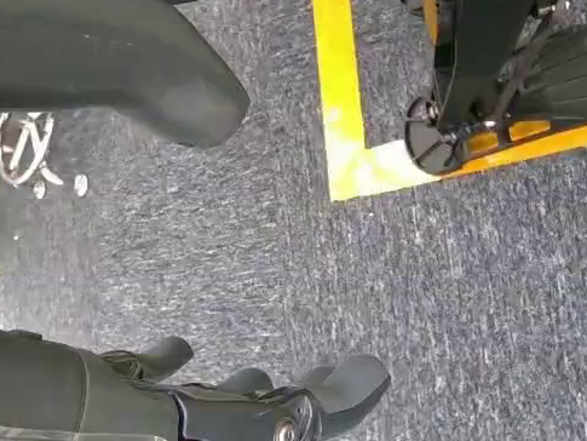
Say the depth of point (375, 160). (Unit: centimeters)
Estimated at 72.0 cm.

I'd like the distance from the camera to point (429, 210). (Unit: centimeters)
66.6 cm, roughly.

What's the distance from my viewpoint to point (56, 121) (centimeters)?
Point (56, 121) sits about 126.2 cm away.

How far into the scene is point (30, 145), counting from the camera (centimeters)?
Estimated at 130.4 cm.

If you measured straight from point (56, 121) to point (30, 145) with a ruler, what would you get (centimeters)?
Estimated: 11.1 cm.

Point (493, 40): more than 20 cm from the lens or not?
yes

